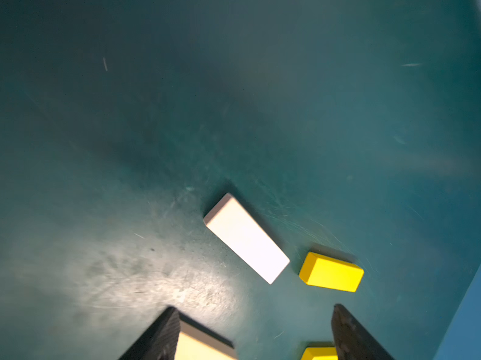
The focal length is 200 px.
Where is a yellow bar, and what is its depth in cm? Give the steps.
Position in the image: (330, 273)
Edges: (327, 287), (335, 259)
Apparent span = √((335 - 327)² + (287 - 259)²) = 29 px
Actual span ≈ 3.3 cm
Distance = focal length × actual span / apparent span = 200 × 3.3 / 29 = 22.8 cm
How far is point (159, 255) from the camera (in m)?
0.152
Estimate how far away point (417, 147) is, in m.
0.265
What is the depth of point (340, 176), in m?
0.215
